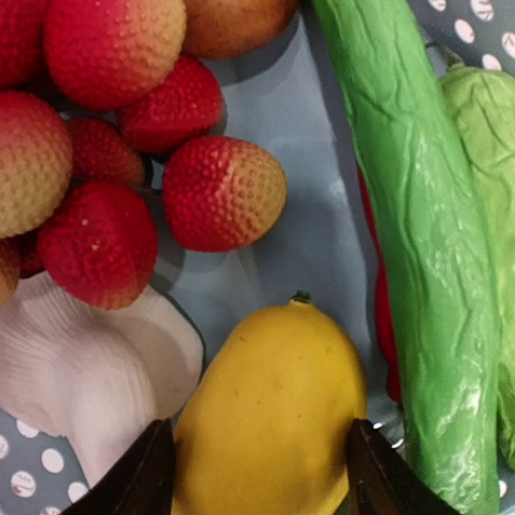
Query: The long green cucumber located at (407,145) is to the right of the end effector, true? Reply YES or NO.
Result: YES
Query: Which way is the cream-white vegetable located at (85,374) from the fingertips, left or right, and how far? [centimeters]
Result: 4.9 centimeters to the left
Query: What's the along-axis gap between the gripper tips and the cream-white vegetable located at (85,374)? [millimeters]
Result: 5 millimeters
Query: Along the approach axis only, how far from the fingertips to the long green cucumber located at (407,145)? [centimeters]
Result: 1.8 centimeters
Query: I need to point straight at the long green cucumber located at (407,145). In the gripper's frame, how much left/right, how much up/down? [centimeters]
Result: 3.4 centimeters to the right, 7.6 centimeters up
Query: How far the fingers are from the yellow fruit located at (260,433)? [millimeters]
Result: 15 millimeters
